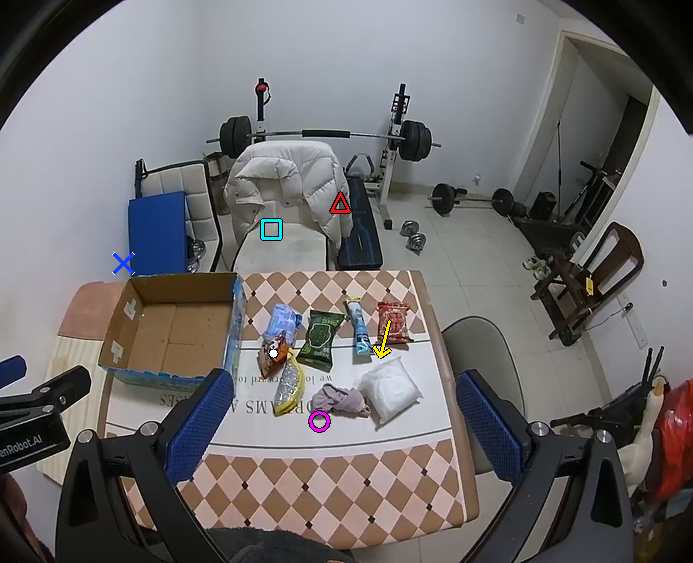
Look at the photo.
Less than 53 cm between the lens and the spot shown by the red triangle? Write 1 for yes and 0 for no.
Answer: 0
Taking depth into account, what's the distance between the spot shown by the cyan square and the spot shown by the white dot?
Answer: 92.4 cm.
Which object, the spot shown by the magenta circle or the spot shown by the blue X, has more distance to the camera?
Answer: The spot shown by the blue X.
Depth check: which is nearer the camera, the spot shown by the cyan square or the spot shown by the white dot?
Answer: The spot shown by the white dot.
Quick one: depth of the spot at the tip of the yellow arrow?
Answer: 60.4 cm.
